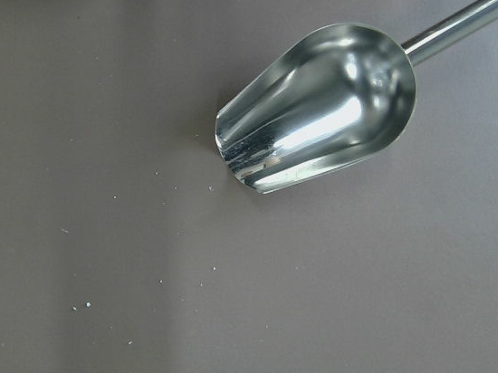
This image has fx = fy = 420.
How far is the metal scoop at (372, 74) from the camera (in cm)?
29.4
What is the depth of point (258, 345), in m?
0.330
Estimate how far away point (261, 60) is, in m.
0.332
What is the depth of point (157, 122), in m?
0.330
